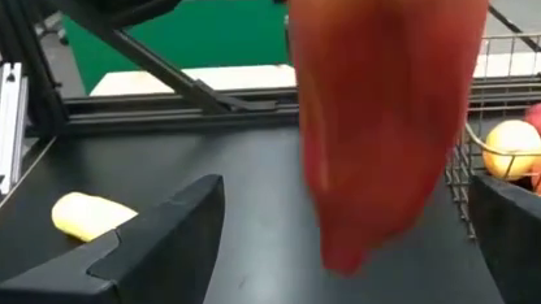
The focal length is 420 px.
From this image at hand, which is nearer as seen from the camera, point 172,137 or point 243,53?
point 172,137

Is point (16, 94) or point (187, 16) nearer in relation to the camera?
point (16, 94)

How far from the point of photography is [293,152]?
508 millimetres

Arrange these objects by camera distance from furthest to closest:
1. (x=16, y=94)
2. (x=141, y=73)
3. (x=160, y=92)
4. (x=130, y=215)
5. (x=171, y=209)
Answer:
(x=141, y=73) → (x=160, y=92) → (x=16, y=94) → (x=130, y=215) → (x=171, y=209)

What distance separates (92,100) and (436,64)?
605 mm

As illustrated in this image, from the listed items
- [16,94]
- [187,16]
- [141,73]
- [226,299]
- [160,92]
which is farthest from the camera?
[187,16]

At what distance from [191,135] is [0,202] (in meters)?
0.213

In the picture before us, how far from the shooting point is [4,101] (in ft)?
1.708

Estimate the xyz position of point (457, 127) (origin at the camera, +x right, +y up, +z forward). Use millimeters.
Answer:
(39, 5, 85)

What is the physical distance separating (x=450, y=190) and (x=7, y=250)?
1.429 feet

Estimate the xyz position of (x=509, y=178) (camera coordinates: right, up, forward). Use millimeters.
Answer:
(241, -27, 405)

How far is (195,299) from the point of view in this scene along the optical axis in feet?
0.302

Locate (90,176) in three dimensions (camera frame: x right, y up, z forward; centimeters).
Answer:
(-20.2, -2.6, 50.7)

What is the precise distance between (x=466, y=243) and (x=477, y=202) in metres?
0.310

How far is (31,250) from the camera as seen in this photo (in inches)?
16.68

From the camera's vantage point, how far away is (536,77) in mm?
575

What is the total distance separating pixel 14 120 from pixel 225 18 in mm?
1007

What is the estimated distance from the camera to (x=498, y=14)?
116.41 inches

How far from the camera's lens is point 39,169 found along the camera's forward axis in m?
0.528

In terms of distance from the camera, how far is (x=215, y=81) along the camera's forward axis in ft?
2.191

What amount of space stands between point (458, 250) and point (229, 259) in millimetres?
205

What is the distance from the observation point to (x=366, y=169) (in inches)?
3.61
